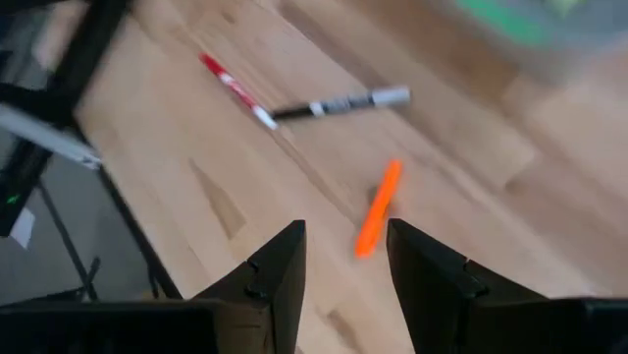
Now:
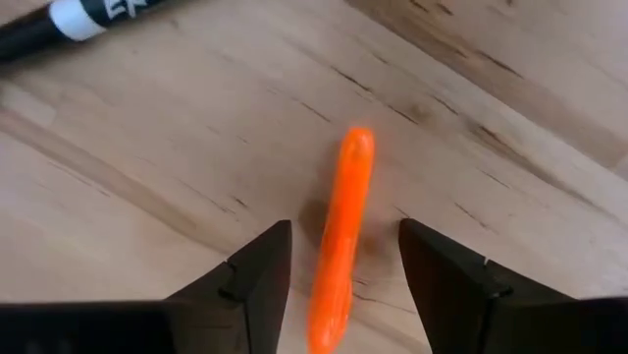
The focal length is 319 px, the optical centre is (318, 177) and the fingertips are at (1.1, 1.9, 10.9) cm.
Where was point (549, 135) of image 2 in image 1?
[469, 177]
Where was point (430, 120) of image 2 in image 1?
[425, 164]
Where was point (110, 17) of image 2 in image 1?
[329, 111]
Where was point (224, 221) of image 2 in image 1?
[339, 191]
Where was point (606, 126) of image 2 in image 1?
[491, 177]
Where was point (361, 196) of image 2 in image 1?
[392, 185]
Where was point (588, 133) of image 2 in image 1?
[484, 179]
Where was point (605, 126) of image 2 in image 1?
[490, 177]
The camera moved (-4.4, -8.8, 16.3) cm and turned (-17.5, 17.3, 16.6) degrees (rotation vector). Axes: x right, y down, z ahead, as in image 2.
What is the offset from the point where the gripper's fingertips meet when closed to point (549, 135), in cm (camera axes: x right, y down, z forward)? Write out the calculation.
Same point in image 1: (469, 177)
Lens distortion: small
Corrected for the turn = (469, 177) rotated by (17.5, -17.3, -16.6) degrees = (349, 52)
Shift in x = 349 - 549 = -200 px
Pixels from centre = 349 - 318 = 31 px
Depth = (focal length * move right - pixels from centre * move ahead) / shift = (319 * (-4.4) - 31 * 16.3) / (-200) = (-1403.6 - 505.3) / (-200) = -1908.9 / (-200) = 9.5 cm
Right of the camera = (x - centre x) * depth / focal length = (549 - 318) * 9.5 / 319 = 6.9 cm
Down from the camera = (y - centre y) * depth / focal length = (135 - 177) * 9.5 / 319 = -1.3 cm
Offset = (right, down, depth) - fingertips = (6.9, -1.3, 9.5) - (1.1, 1.9, 10.9) = (5.8, -3.2, -1.4) cm
Would the fingertips close on that exact spot? no
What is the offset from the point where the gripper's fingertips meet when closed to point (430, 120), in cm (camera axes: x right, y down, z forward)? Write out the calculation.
Same point in image 1: (425, 164)
Lens distortion: small
Corrected for the turn = (425, 164) rotated by (17.5, -17.3, -16.6) degrees = (307, 48)
Shift in x = 307 - 430 = -123 px
Pixels from centre = 307 - 318 = -11 px
Depth = (focal length * move right - pixels from centre * move ahead) / shift = (319 * (-4.4) - (-11) * 16.3) / (-123) = (-1403.6 - (-179.3)) / (-123) = -1224.3 / (-123) = 10.0 cm
Right of the camera = (x - centre x) * depth / focal length = (430 - 318) * 10.0 / 319 = 3.5 cm
Down from the camera = (y - centre y) * depth / focal length = (120 - 177) * 10.0 / 319 = -1.8 cm
Offset = (right, down, depth) - fingertips = (3.5, -1.8, 10.0) - (1.1, 1.9, 10.9) = (2.4, -3.7, -0.9) cm
Would the fingertips close on that exact spot? no
